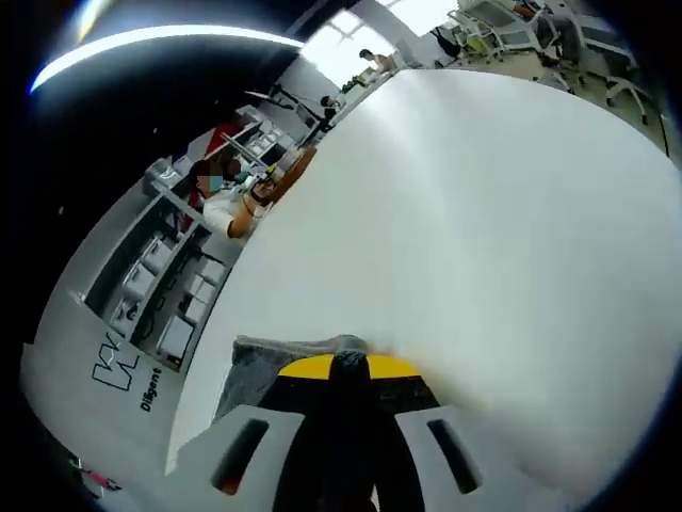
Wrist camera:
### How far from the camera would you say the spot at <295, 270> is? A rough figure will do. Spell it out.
thirty-three centimetres

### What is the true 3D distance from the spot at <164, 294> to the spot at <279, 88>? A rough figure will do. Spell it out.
two hundred forty-four centimetres

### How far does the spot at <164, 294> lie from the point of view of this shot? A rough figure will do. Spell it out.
one hundred ninety-three centimetres

